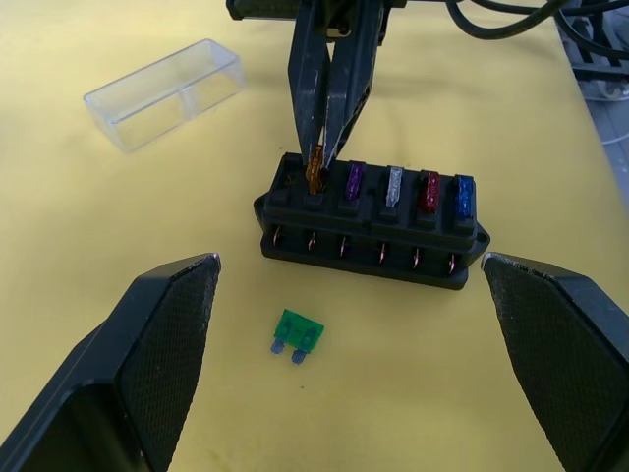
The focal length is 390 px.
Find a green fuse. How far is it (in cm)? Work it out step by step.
Pixel: (298, 331)
Edges: (276, 330), (314, 346)
Size in pixels = √((314 − 276)² + (346 − 330)²) = 41 px
True size ≈ 1.7 cm
Depth = focal length × true size / size in pixels = 390 × 1.7 / 41 = 16.2 cm
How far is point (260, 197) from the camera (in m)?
0.20
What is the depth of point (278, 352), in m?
0.16
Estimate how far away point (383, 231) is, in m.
0.17
